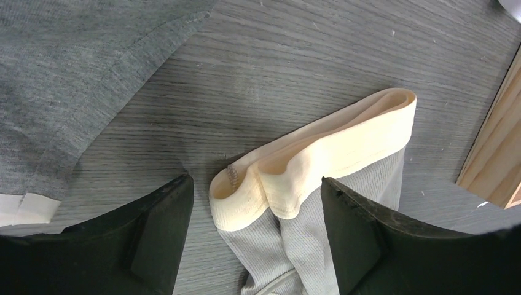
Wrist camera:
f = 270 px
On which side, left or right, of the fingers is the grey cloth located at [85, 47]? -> left
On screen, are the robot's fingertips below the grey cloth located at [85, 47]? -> yes
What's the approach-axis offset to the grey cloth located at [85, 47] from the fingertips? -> around 13 mm
